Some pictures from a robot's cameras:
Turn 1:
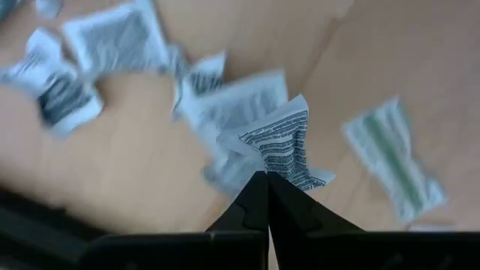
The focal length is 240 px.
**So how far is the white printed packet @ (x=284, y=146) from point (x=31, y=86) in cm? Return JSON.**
{"result_cm": 15.6}

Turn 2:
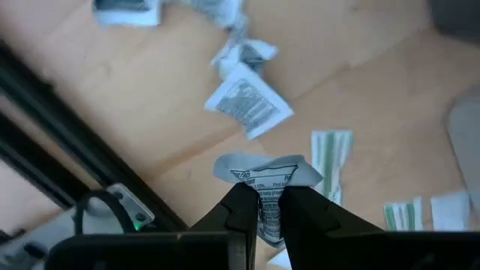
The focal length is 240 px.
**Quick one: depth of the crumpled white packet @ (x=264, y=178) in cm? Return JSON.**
{"result_cm": 8.8}

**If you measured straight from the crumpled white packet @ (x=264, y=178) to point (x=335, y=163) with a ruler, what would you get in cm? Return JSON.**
{"result_cm": 14.8}

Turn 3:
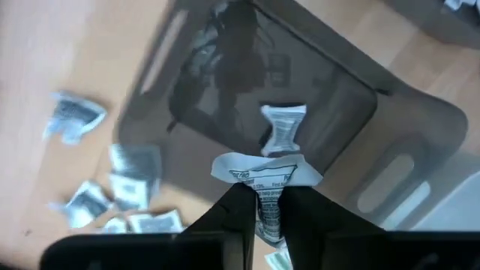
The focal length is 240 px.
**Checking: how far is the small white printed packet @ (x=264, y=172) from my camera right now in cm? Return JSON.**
{"result_cm": 9.0}

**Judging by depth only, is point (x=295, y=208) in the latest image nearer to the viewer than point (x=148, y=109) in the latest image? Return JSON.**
{"result": true}

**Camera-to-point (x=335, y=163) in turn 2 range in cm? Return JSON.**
{"result_cm": 21.5}

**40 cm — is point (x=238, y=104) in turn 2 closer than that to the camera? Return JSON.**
{"result": true}

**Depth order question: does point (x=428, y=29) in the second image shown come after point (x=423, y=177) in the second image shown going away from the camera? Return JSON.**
{"result": false}

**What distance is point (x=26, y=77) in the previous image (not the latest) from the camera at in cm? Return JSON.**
{"result_cm": 17.9}

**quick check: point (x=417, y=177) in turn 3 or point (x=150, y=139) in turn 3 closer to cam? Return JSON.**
{"result": "point (x=417, y=177) in turn 3"}

